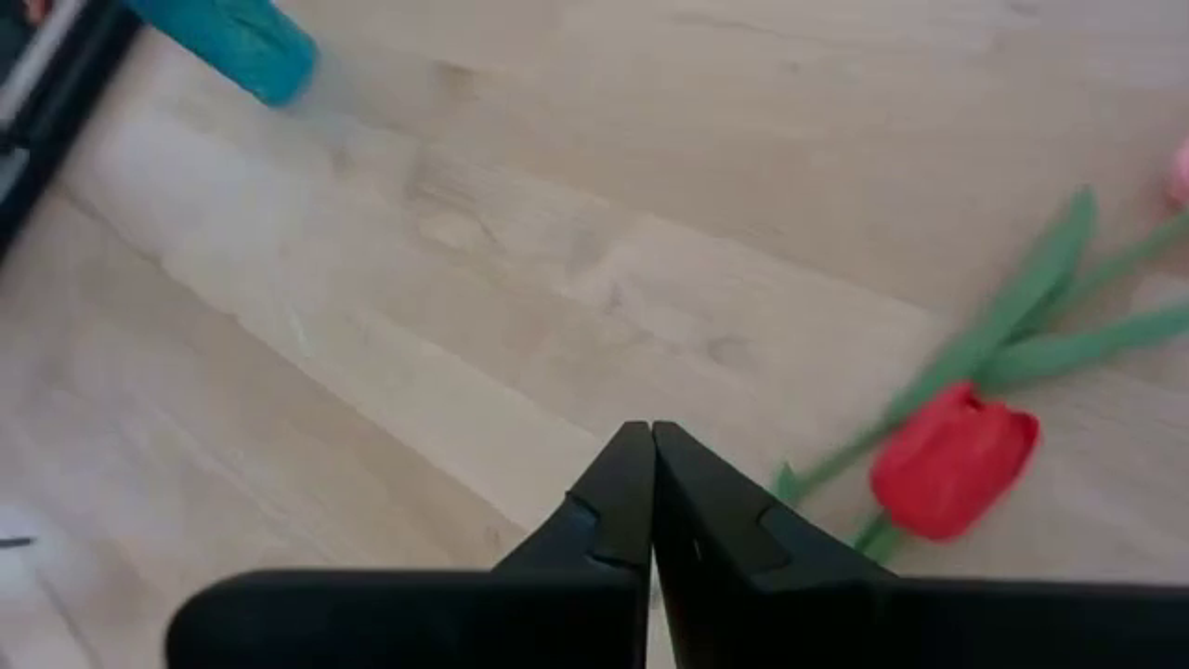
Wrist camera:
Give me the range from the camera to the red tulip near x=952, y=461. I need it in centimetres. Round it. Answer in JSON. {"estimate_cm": 17}
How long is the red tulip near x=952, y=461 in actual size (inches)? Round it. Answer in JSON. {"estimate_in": 2}
